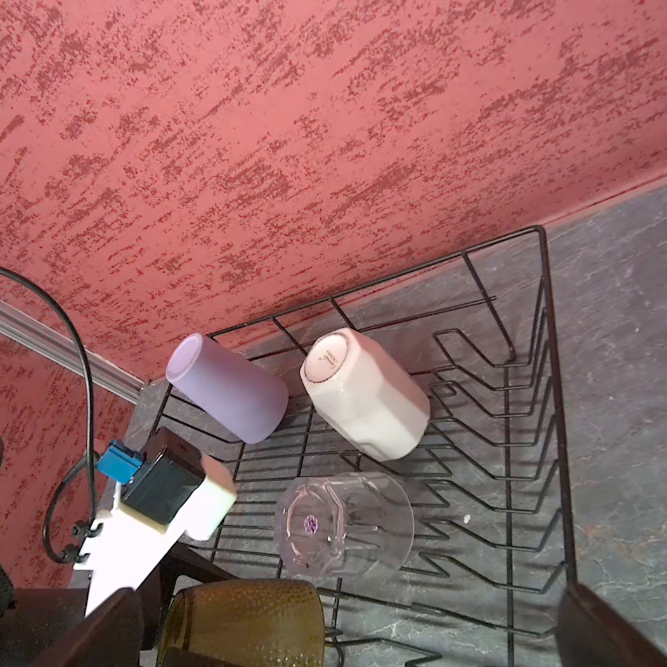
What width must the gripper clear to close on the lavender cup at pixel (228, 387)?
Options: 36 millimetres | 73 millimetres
73 millimetres
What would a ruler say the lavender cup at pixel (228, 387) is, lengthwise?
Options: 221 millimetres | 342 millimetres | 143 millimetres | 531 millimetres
143 millimetres
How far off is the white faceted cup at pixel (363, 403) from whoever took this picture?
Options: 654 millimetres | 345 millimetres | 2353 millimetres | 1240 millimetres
345 millimetres
